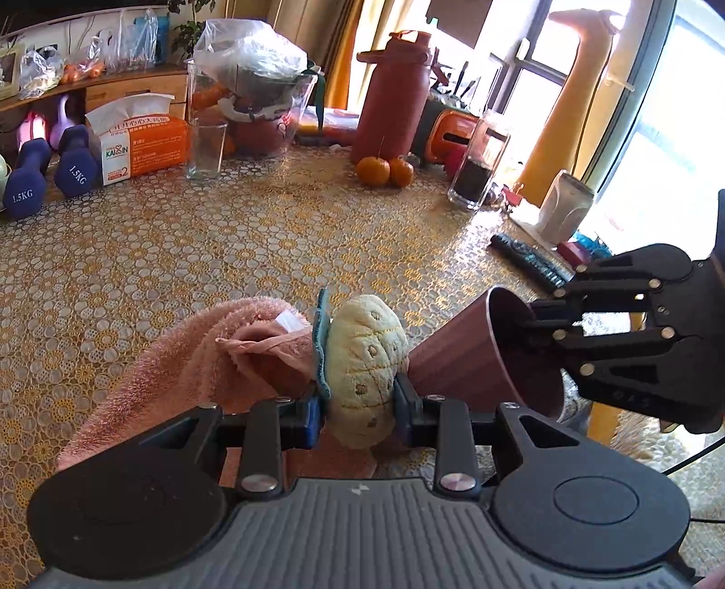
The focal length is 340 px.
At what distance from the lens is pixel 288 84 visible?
1.412 feet

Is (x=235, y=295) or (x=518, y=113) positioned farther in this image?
(x=518, y=113)

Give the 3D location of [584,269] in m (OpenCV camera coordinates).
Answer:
(0.144, -0.021, 0.181)

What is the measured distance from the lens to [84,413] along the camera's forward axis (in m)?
0.156

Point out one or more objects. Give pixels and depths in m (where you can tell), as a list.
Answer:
- glass (206, 150)
- lace-covered table (227, 245)
- bagged fruit jug (258, 100): 0.430 m
- cream plush pineapple (365, 363): 0.130 m
- folded pink towel (190, 358): 0.184 m
- red bottle (390, 95): 0.472 m

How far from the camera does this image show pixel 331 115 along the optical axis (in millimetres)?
615

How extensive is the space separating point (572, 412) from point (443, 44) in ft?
7.211

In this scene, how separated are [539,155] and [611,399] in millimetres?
1077

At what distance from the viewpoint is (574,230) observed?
1.799ft

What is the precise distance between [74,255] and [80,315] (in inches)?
3.47

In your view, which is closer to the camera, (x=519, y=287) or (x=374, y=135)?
(x=519, y=287)

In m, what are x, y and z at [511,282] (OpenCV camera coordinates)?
(0.202, -0.027, 0.417)

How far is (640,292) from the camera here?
0.472ft

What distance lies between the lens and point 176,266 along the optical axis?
27.4cm

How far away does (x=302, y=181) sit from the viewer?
46.0 centimetres

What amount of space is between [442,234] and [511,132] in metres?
0.228

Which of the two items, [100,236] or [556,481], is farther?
[100,236]

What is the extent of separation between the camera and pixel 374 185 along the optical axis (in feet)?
1.661
